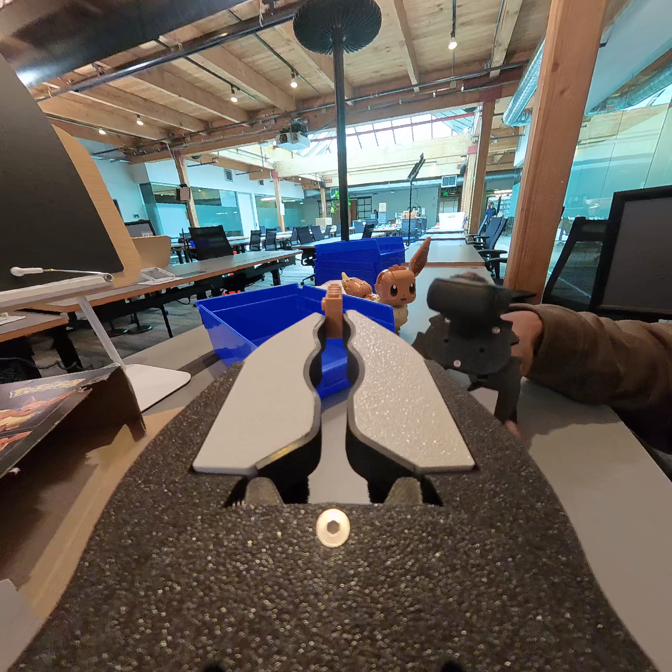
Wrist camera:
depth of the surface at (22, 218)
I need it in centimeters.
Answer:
I'd say 35.4 cm.
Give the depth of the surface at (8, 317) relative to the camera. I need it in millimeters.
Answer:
Somewhere near 1327 mm.
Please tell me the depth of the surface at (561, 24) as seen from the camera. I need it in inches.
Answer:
Approximately 48.6 in.
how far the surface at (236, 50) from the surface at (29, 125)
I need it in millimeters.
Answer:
5217 mm or so.
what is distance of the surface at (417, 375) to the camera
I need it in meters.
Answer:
The surface at (417, 375) sits about 0.090 m away.
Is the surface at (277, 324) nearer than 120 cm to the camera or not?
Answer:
yes
